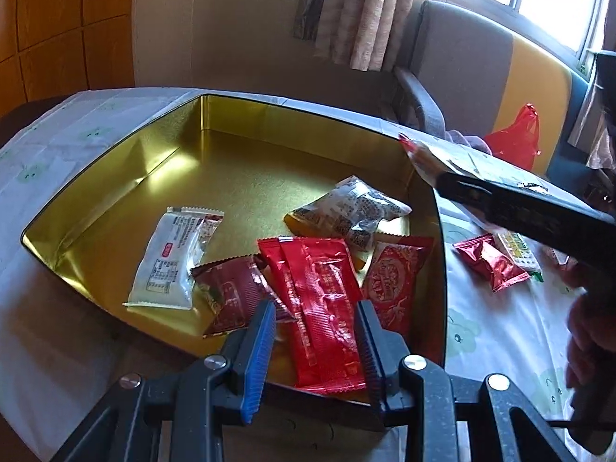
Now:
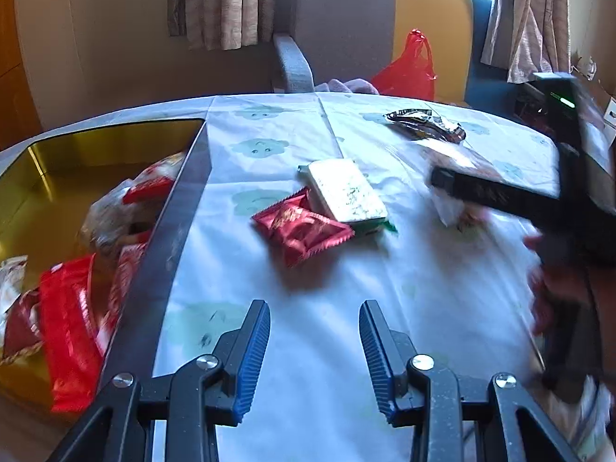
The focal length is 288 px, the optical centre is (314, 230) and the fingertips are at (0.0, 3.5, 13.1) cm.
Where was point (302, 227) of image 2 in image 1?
[501, 263]
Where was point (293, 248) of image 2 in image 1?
[498, 278]
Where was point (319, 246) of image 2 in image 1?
[510, 281]
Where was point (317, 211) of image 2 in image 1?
[504, 253]
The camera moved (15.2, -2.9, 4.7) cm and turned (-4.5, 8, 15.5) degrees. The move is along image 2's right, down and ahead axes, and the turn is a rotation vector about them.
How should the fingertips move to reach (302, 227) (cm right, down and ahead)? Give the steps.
In image 1: (501, 263)
Lens distortion: too large to triangulate
Depth by eye ≈ 20.6 cm
Right of the camera = (x - centre x) · depth / focal length = (302 - 314) · 20.6 / 288 = -0.9 cm
Down from the camera = (y - centre y) · depth / focal length = (227 - 230) · 20.6 / 288 = -0.2 cm
Offset = (right, down, depth) - fingertips = (-0.9, -0.2, 20.6) - (0.0, 3.5, 13.1) = (-0.9, -3.7, 7.5) cm
Is that point where the fingertips would close? no
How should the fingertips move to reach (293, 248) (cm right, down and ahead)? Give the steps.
In image 1: (498, 278)
Lens distortion: too large to triangulate
Depth by eye ≈ 19.5 cm
Right of the camera = (x - centre x) · depth / focal length = (293 - 314) · 19.5 / 288 = -1.4 cm
Down from the camera = (y - centre y) · depth / focal length = (248 - 230) · 19.5 / 288 = 1.2 cm
Offset = (right, down, depth) - fingertips = (-1.4, 1.2, 19.5) - (0.0, 3.5, 13.1) = (-1.4, -2.3, 6.4) cm
Is that point where the fingertips would close? no
